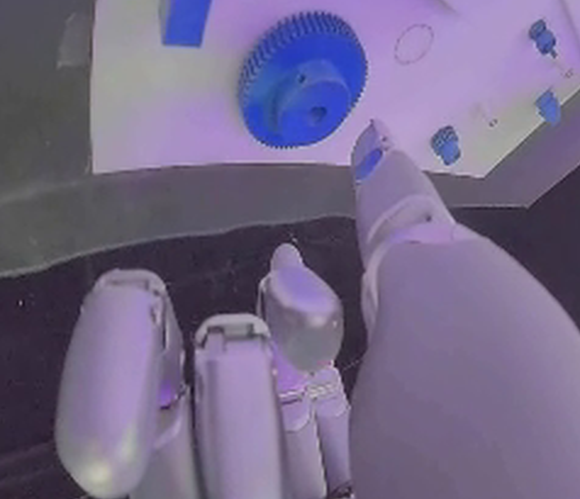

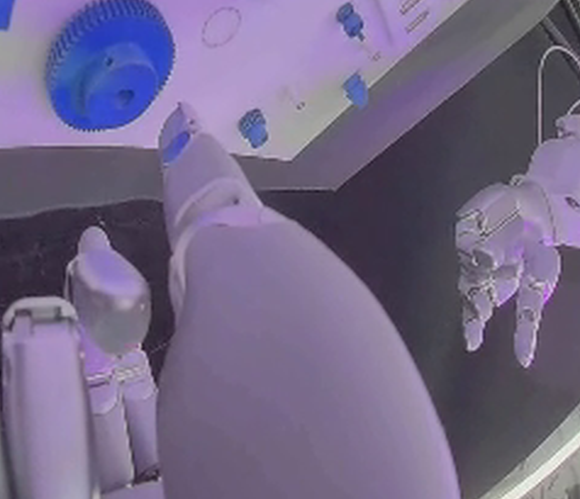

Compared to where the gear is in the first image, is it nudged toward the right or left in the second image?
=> left
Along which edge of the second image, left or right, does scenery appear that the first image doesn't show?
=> right
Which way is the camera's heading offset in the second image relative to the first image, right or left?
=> right
